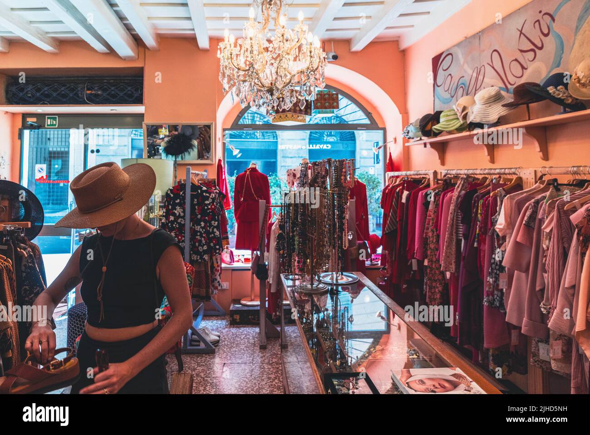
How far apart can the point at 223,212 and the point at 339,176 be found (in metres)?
2.13

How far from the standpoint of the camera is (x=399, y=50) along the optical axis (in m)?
5.31

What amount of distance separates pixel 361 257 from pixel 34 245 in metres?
2.96

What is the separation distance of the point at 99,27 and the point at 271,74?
2.08 meters

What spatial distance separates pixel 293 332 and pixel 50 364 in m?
1.27

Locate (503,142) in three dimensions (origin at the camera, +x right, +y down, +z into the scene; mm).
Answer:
(1683, -606, 3342)

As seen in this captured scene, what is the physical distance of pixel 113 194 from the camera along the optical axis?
61.6 inches

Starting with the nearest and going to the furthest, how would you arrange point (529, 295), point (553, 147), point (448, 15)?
point (529, 295) < point (553, 147) < point (448, 15)

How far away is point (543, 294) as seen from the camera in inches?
95.0

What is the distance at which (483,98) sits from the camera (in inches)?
124

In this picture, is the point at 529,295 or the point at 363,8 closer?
the point at 529,295

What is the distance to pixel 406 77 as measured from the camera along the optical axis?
5277mm

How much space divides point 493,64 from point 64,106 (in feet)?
16.1

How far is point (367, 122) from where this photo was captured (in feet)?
19.6

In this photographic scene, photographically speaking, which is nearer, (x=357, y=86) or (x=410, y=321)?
(x=410, y=321)

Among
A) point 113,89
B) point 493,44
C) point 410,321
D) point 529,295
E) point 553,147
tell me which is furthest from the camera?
point 113,89

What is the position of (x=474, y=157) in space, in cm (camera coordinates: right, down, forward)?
(166, -55, 383)

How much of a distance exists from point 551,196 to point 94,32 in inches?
182

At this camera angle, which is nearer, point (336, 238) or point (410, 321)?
point (410, 321)

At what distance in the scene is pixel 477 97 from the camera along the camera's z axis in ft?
10.6

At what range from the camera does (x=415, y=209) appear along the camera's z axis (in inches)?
159

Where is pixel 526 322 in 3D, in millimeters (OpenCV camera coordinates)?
(1370, 617, 2443)

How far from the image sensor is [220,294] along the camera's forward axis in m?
5.25
